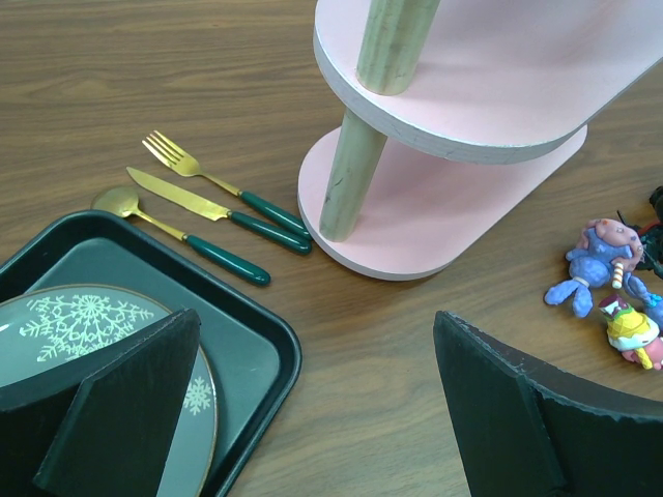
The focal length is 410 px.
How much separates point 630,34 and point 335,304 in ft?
0.97

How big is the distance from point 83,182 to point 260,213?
170 mm

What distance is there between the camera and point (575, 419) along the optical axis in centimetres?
6.4

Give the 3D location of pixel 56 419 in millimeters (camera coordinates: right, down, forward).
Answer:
(-50, 30, 70)

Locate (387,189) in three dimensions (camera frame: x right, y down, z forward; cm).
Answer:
(4.8, -6.0, 39.1)

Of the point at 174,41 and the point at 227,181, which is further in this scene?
the point at 174,41

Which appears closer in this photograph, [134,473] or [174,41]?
[134,473]

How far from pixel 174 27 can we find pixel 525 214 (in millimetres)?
476

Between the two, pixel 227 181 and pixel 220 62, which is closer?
pixel 227 181

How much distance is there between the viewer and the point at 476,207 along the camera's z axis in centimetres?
39.7

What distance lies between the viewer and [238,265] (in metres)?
0.35

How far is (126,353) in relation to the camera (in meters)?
0.10

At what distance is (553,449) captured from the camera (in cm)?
7.0

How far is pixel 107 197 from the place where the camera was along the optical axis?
36.9 centimetres

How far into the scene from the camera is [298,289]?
1.185 ft

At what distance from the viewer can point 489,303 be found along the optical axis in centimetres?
38.2

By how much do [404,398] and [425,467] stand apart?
0.05 meters
